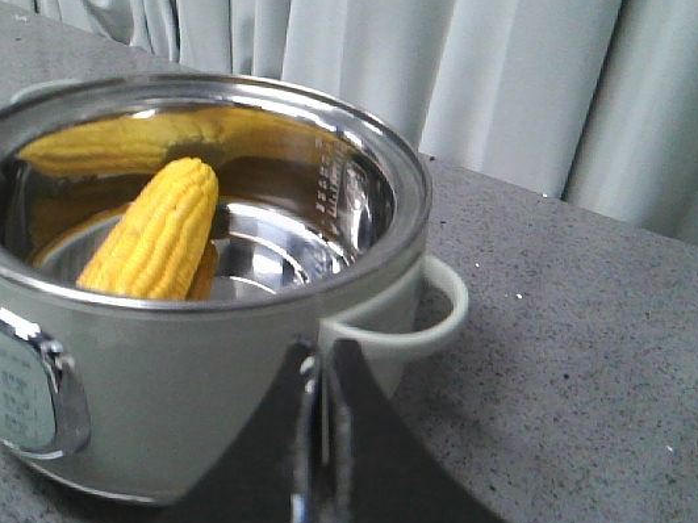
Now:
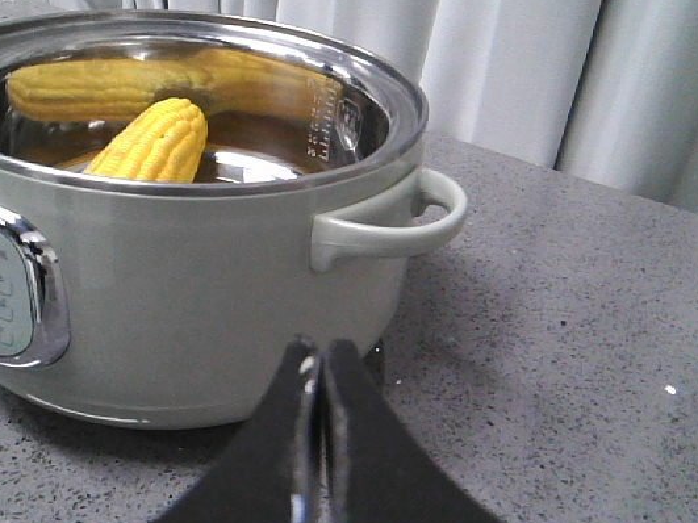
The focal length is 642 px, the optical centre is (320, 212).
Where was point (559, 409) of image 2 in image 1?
[559, 471]
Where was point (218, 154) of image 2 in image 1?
[230, 205]
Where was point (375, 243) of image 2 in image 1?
[378, 349]
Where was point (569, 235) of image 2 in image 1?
[575, 276]
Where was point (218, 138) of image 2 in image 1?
[230, 189]
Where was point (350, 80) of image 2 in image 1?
[360, 147]
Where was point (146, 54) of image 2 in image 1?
[159, 113]
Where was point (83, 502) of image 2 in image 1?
out of view
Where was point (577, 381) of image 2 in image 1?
[578, 441]
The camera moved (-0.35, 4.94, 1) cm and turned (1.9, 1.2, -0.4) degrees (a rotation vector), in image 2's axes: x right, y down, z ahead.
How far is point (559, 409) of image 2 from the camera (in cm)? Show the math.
Same point in image 1: (559, 471)
Lens distortion: small
Without the rotation = (559, 471) rotated by (-1.9, -1.2, 0.4) degrees = (545, 496)
Disparity in y = 496 - 409 = 87 px
Pixels from centre = 496 - 212 = 284 px
Depth = (focal length * move down - pixels from centre * move ahead) / disparity = (642 * 4.94 - 284 * 1) / 87 = (3171.48 - 284) / 87 = 2887.48 / 87 = 33.2 cm
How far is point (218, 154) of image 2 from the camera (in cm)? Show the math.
Same point in image 1: (230, 205)
Lens distortion: small
Without the rotation = (230, 205) rotated by (-1.9, -1.2, 0.4) degrees = (216, 226)
Disparity in y = 226 - 154 = 72 px
Pixels from centre = 226 - 212 = 14 px
Depth = (focal length * move down - pixels from centre * move ahead) / disparity = (642 * 4.94 - 14 * 1) / 72 = (3171.48 - 14) / 72 = 3157.48 / 72 = 43.9 cm
